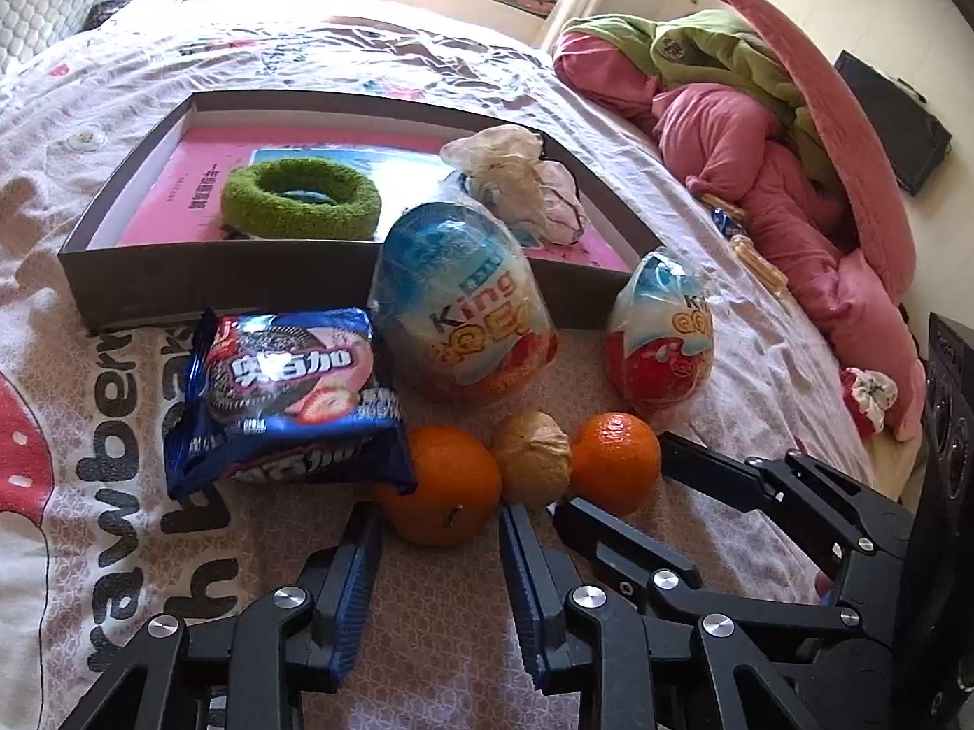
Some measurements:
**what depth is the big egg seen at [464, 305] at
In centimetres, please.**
Approximately 11.5 centimetres.

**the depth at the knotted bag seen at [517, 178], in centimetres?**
21.8 centimetres or so.

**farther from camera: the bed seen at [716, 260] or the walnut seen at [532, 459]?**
It would be the bed.

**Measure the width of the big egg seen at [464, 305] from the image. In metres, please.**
About 0.050 metres, judging by the image.

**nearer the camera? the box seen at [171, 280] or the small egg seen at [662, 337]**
The box is nearer the lens.

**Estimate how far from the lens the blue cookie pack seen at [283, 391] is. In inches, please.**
Roughly 4.1 inches from the viewpoint.

